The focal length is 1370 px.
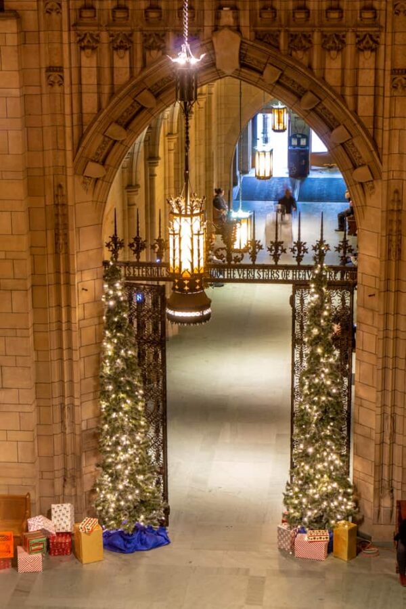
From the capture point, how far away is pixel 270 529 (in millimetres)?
19969

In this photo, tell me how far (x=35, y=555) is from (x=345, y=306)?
5.52 meters

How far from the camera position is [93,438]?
19.6m

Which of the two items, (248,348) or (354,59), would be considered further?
(248,348)

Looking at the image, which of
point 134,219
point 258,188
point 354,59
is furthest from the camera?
point 258,188

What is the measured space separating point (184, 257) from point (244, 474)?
5200 millimetres

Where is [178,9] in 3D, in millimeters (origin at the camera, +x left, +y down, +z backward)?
(318, -3905, -18094)

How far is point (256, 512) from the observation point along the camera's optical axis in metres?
20.5

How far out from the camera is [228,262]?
19969 mm

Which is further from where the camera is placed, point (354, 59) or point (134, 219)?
point (134, 219)

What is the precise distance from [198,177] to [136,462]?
47.7 ft

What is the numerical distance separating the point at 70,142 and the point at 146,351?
10.7ft

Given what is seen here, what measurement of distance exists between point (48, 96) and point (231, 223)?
5.40 m

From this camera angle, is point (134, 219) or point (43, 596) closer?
point (43, 596)

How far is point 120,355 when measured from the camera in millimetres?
19047

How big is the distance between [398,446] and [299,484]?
1.49m

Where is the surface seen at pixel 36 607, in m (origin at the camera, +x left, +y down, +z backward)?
(2.18, 3.99, -17.95)

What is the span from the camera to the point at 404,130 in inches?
707

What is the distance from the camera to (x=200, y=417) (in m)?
24.0

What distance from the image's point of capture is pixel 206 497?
20984 millimetres

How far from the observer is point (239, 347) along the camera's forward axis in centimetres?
2769

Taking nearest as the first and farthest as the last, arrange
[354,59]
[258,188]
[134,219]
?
[354,59], [134,219], [258,188]

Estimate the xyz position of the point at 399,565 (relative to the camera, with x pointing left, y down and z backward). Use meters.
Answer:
(-2.65, 3.51, -18.39)
